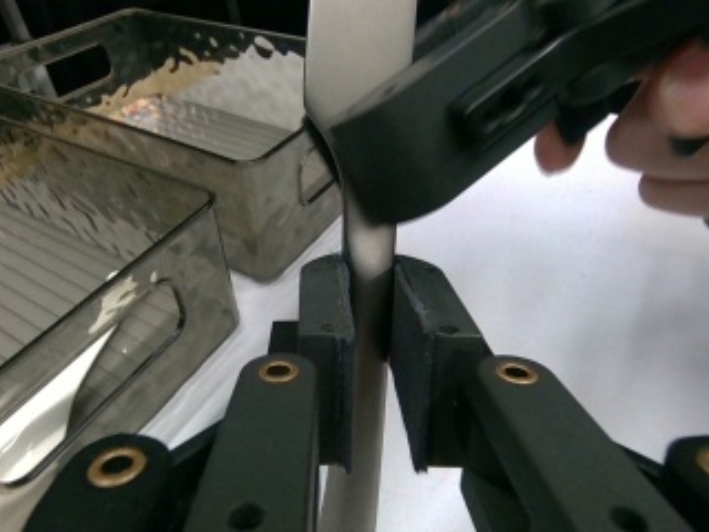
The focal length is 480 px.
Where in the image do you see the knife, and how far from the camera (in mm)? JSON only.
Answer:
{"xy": [360, 67], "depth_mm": 80}

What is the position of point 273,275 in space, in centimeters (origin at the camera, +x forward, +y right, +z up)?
(25.9, -4.4, -0.5)

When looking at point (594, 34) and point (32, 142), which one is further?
point (32, 142)

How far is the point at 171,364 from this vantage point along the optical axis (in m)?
0.199

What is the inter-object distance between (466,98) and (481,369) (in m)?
0.039

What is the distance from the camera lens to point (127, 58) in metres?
0.407

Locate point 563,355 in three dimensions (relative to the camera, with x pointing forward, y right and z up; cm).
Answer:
(23.0, 9.7, -4.2)

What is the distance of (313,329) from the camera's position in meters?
0.073

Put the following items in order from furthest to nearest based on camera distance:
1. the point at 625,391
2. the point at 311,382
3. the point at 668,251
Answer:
the point at 668,251 → the point at 625,391 → the point at 311,382

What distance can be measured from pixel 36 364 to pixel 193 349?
76 mm

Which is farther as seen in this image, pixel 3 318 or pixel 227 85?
pixel 227 85

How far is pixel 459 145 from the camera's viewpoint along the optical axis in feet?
0.276

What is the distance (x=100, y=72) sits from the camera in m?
0.392

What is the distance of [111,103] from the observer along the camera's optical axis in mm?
408

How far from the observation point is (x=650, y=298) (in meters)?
0.258

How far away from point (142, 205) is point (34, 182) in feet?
0.345

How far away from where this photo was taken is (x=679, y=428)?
20.4cm
